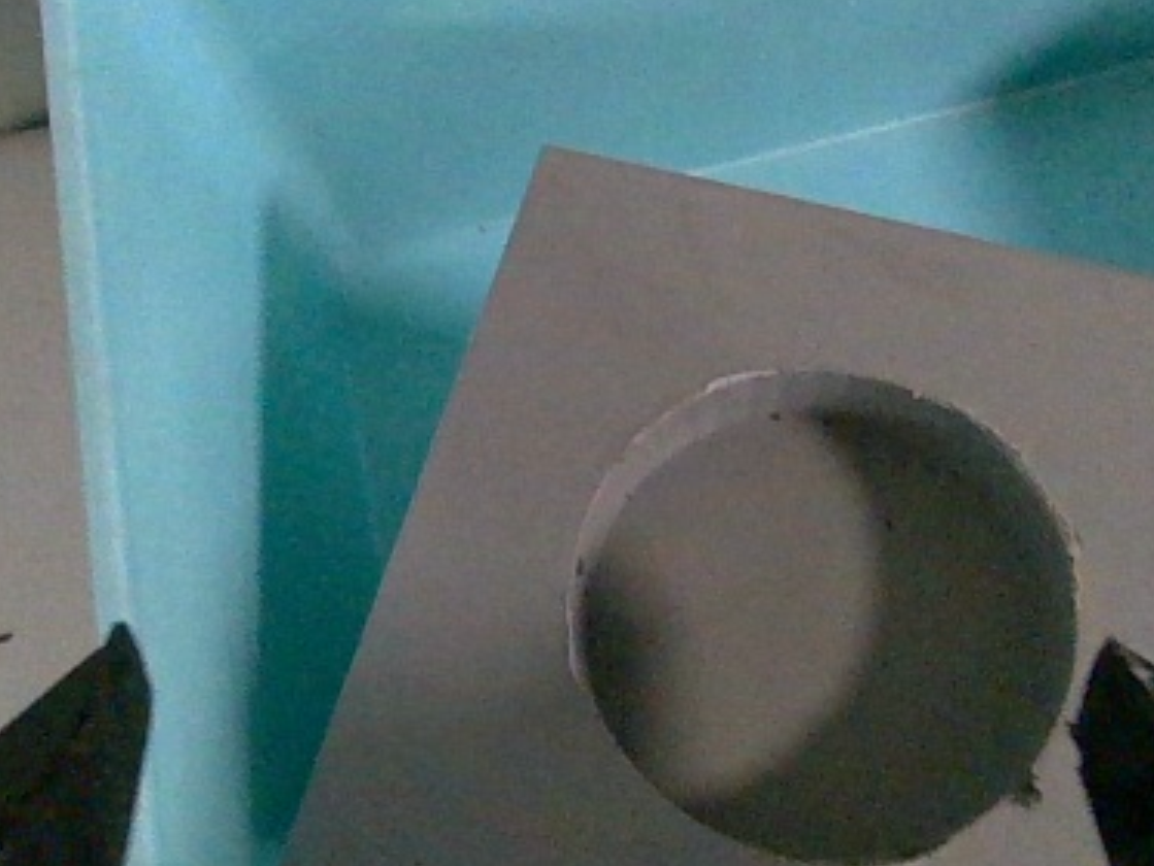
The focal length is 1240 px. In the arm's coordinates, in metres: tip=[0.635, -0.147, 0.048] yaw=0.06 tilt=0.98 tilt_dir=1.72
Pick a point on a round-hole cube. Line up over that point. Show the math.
Round-hole cube: at (818, 660)
Spot straight below the gripper: (593, 721)
Error right in the image ~ 0.023 m
Error up in the image ~ 0.007 m
Image right, in the arm's axes = (cos(yaw), sin(yaw)) = (cos(0.06), sin(0.06)) = (0.998, 0.060)
Image up, in the arm's axes = (-sin(yaw), cos(yaw)) = (-0.060, 0.998)
Move = error right * image right + error up * image up = 0.023 * (0.998, 0.060) + 0.007 * (-0.060, 0.998) = (0.023, 0.008) m
Goal = tip + move = (0.635, -0.147) + (0.023, 0.008) = (0.658, -0.139) m
Length of the move = sqrt(0.023**2 + 0.008**2) = 0.024 m
Already lined up (within 0.02 m)? 0.024 >= 0.02, so no
